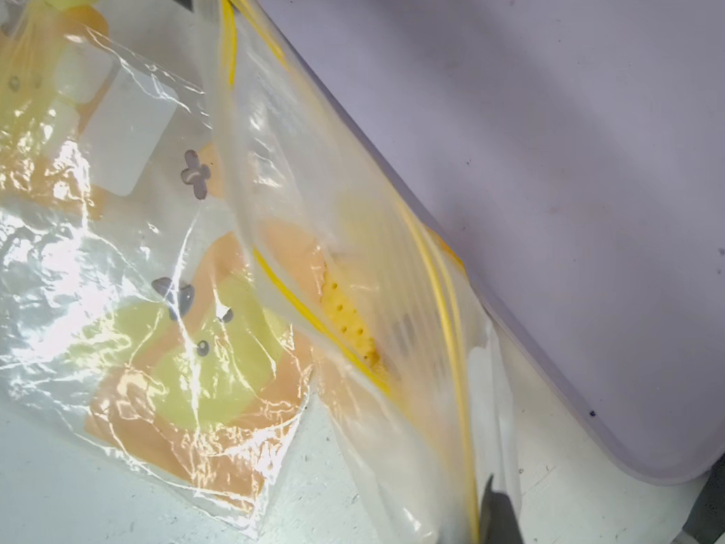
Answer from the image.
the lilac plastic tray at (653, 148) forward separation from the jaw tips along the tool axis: 21.2 cm
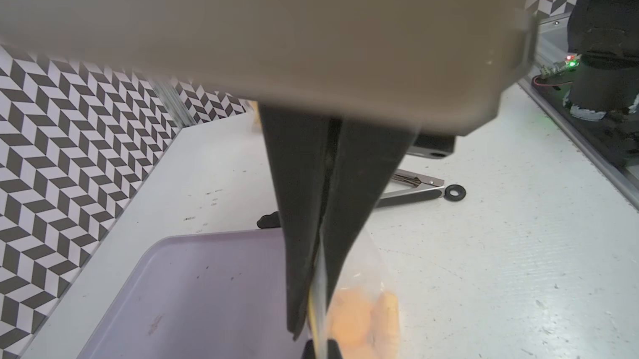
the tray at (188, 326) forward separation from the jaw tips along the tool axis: 14.4 cm
